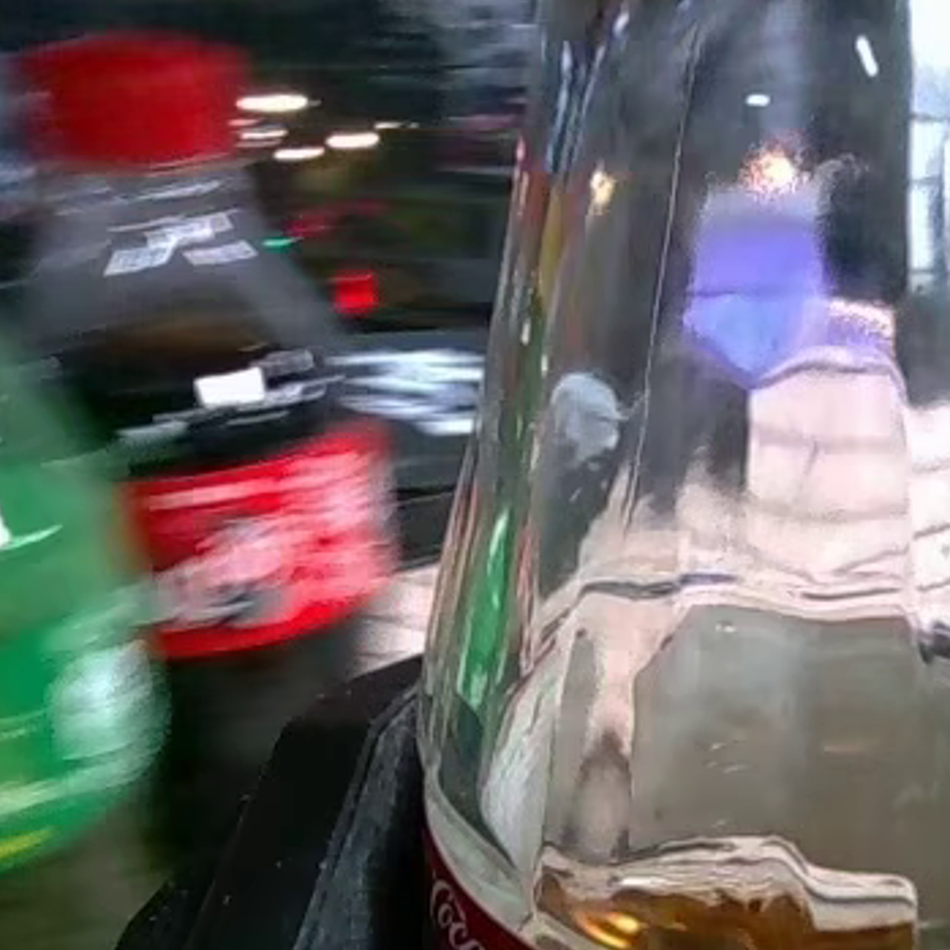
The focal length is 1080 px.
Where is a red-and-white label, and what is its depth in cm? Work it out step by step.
Location: (268, 551)
Edge pixels: (252, 463), (295, 634)
Apparent span = √((295 − 252)² + (634 − 463)²) = 176 px
Actual span ≈ 3.0 cm
Depth = focal length × actual span / apparent span = 1080 × 3.0 / 176 = 18.4 cm
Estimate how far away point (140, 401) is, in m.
0.17
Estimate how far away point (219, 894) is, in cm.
6.2
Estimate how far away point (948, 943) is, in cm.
6.1
